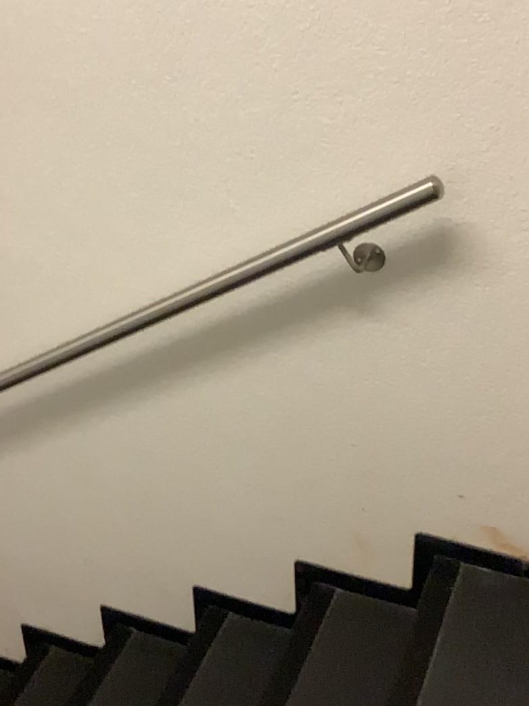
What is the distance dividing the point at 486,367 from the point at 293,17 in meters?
0.72

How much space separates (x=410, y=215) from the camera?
1.84 meters

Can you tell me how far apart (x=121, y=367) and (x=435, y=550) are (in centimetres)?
77

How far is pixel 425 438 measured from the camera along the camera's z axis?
83.7 inches

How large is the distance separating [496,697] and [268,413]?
2.27 feet

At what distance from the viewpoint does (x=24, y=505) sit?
8.88ft

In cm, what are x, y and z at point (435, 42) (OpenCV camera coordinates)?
(27, -49, 169)

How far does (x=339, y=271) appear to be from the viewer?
1.98m

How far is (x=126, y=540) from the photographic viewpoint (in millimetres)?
2622

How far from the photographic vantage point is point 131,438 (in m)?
2.44

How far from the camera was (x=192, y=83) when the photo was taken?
6.18 ft

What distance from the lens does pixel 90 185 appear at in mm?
2086

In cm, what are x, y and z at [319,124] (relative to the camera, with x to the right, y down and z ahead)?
(9, -39, 184)

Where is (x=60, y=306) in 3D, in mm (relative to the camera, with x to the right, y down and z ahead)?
(-437, -99, 2292)

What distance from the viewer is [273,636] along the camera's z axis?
251 centimetres
